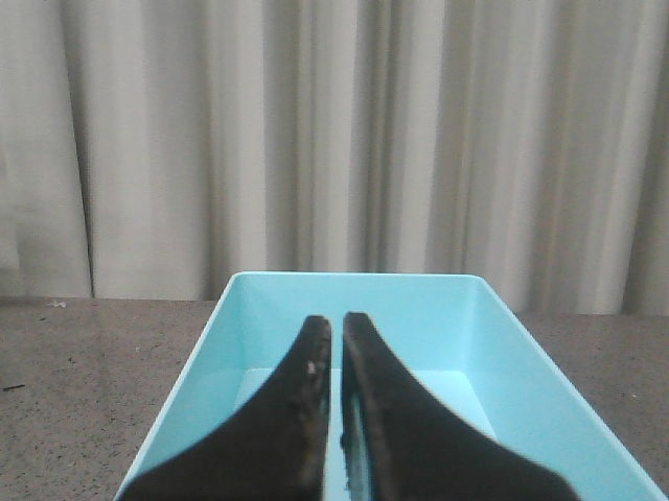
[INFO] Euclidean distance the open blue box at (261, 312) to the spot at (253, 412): 0.435 m
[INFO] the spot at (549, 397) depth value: 0.332 m
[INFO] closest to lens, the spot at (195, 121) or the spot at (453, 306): the spot at (453, 306)
